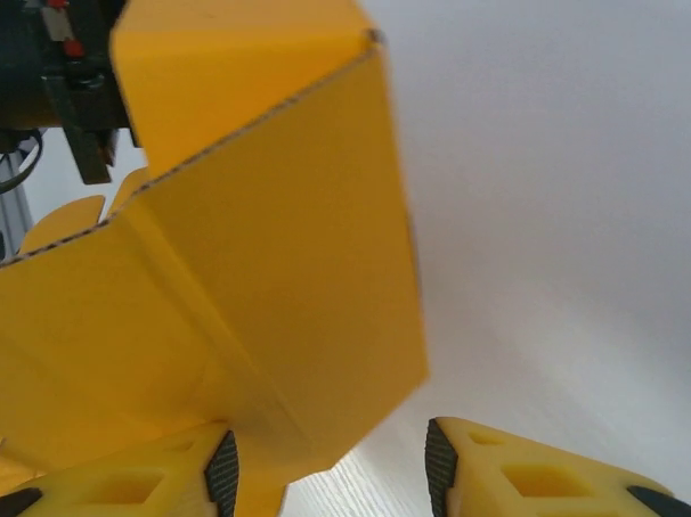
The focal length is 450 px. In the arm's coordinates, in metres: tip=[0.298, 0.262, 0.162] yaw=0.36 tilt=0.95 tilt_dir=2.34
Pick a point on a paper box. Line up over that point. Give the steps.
Paper box: pixel (269, 296)
Where the gripper would land: (477, 446)
Offset right in the picture ≈ 0.002 m
Offset up in the picture ≈ 0.024 m
Picture right, in the arm's axes = (cos(yaw), sin(yaw)) = (cos(0.36), sin(0.36)) = (0.936, 0.352)
Picture up, in the arm's axes = (-sin(yaw), cos(yaw)) = (-0.352, 0.936)
Move = offset right × picture right + offset up × picture up = 0.002 × (0.936, 0.352) + 0.024 × (-0.352, 0.936) = (-0.007, 0.023) m
Goal = tip + move = (0.298, 0.262) + (-0.007, 0.023) = (0.291, 0.285) m
Length of the move = √((-0.007)² + 0.023²) = 0.024 m
Already lined up (within 0.02 m)? 0.024 ≥ 0.02, so no
